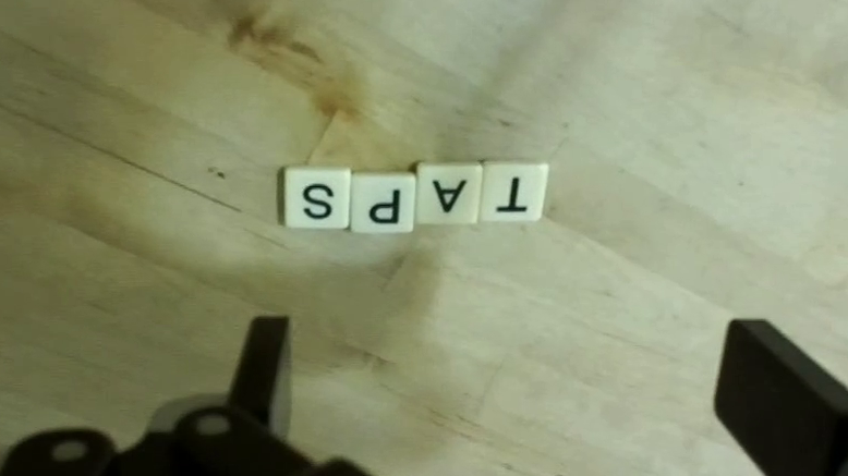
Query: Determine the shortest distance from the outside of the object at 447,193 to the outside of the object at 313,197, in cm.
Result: Roughly 1.9 cm
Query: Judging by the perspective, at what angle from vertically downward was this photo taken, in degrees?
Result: Roughly 31°
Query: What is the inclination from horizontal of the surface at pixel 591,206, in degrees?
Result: Roughly 0°
